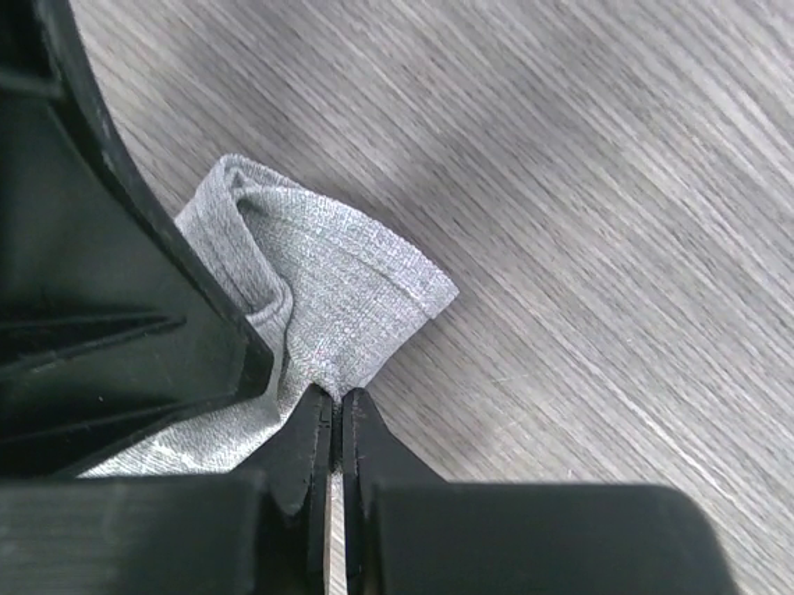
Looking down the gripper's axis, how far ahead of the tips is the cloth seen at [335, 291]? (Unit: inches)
About 0.5 inches.
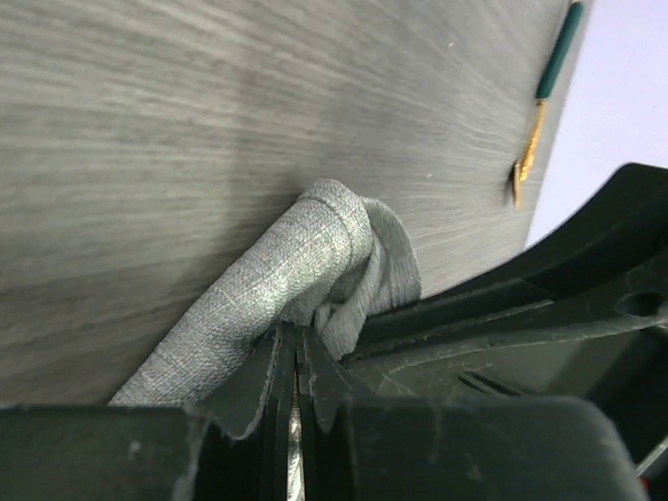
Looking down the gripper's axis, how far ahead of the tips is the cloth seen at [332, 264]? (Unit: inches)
About 0.3 inches.
